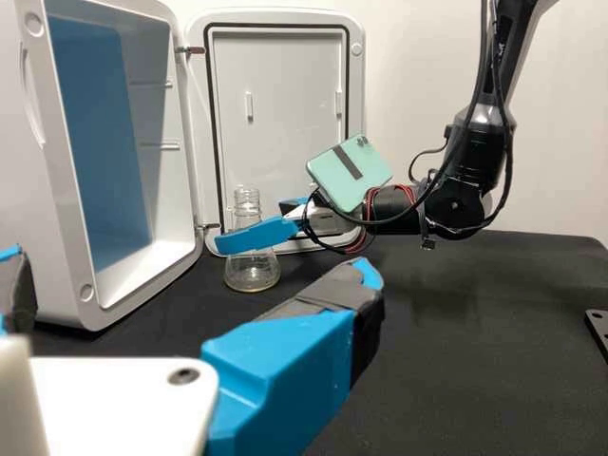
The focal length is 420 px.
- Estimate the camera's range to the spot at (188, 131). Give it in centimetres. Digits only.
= 60.7
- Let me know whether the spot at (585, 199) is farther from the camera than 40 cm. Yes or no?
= yes
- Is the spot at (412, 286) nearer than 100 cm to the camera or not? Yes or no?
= yes
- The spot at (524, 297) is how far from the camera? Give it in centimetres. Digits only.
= 53.3
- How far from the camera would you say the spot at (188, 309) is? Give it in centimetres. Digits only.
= 52.4
